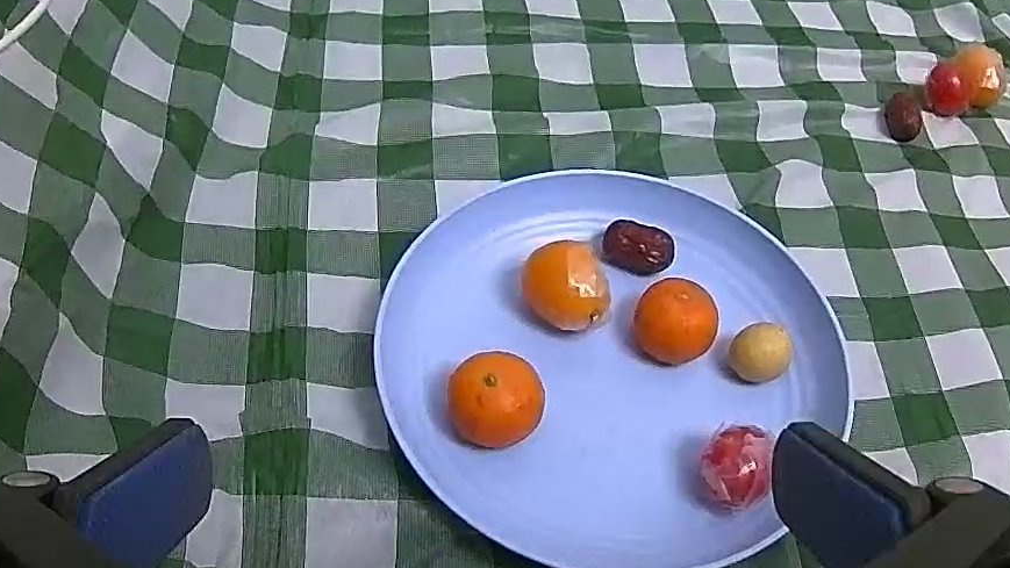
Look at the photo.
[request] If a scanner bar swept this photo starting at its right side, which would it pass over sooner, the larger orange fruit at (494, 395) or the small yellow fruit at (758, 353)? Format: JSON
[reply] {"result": "the small yellow fruit"}
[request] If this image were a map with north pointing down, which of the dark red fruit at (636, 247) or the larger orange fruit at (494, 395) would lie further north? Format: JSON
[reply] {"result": "the larger orange fruit"}
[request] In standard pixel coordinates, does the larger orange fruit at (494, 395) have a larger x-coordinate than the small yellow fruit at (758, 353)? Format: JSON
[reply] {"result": "no"}
